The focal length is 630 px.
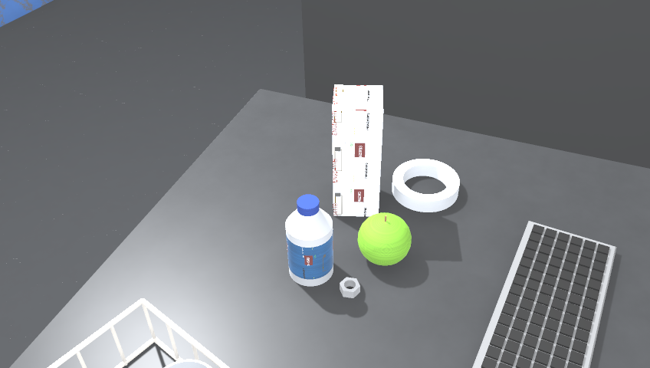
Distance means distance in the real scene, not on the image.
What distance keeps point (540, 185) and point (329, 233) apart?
418mm

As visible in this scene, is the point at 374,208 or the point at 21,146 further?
the point at 21,146

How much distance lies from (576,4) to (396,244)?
2.181ft

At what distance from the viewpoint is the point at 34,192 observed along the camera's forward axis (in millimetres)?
2321

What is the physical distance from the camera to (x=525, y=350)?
80.1 centimetres

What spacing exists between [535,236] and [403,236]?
0.697ft

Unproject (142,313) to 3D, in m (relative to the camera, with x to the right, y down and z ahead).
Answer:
(-0.254, 0.179, 0.880)

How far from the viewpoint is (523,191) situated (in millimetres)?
1061

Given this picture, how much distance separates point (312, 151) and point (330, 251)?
0.308 metres

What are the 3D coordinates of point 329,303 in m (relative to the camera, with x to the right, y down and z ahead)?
(0.007, 0.167, 0.887)

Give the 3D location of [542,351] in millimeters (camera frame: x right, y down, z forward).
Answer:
(275, 212, 803)

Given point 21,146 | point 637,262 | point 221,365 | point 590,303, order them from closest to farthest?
point 221,365 → point 590,303 → point 637,262 → point 21,146

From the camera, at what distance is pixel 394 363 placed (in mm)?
811

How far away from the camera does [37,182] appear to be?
236.4 cm

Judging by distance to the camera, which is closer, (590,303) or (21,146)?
(590,303)

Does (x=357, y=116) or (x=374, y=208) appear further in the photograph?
(x=374, y=208)

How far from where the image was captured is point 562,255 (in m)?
0.925

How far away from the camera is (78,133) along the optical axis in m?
2.602

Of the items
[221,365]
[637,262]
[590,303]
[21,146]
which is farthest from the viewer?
[21,146]

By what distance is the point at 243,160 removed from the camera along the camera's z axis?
3.737 feet

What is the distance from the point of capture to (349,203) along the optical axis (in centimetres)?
100.3

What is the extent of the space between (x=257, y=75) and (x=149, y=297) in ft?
7.011

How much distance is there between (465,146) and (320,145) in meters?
0.265
